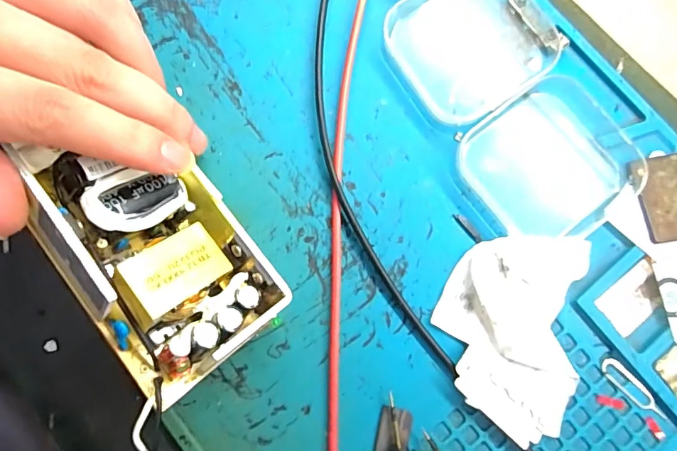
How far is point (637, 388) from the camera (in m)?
0.188
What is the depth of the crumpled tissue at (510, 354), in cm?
19.2
